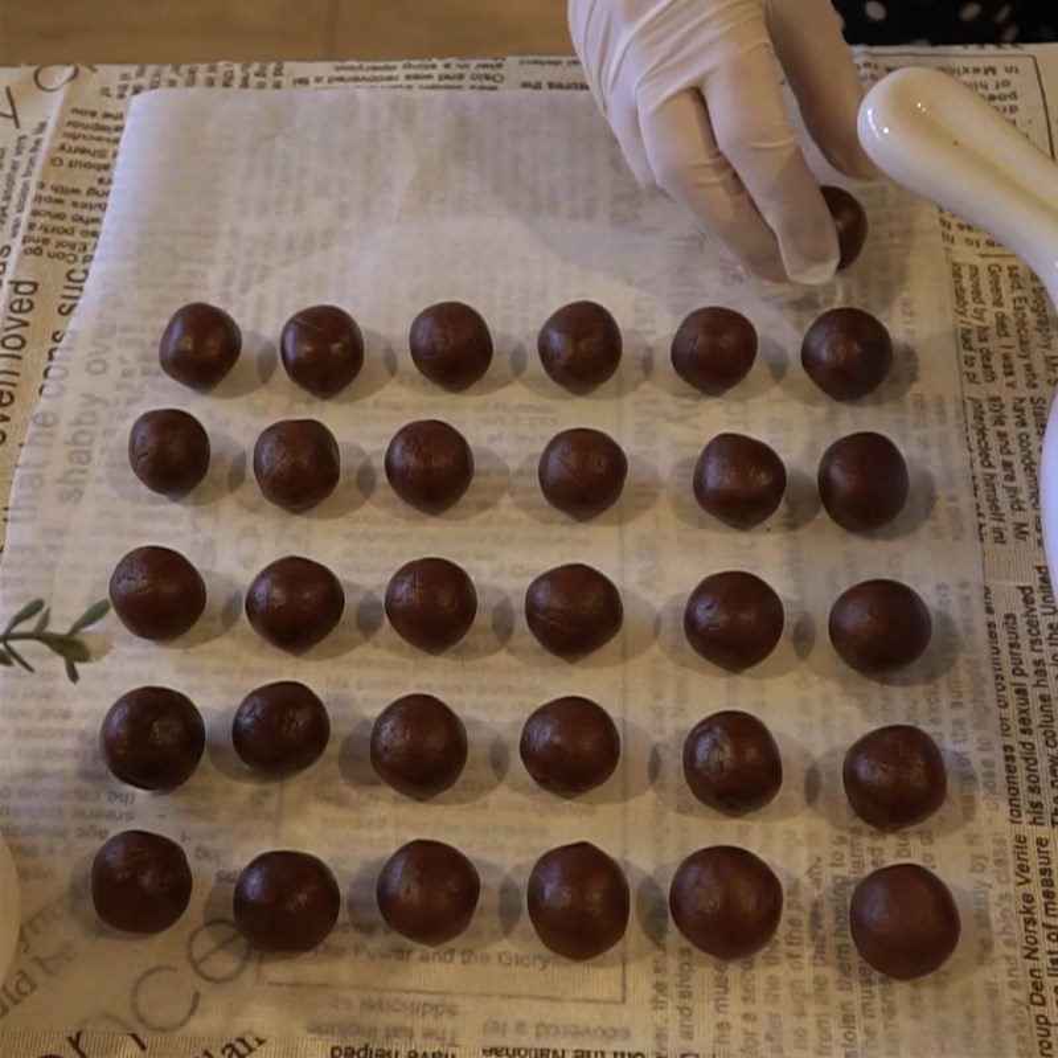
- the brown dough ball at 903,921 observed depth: 45 cm
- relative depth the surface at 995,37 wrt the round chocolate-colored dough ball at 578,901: 14 cm
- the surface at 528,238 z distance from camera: 57 cm
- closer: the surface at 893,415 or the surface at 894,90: The surface at 894,90
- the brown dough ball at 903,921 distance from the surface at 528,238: 23 cm
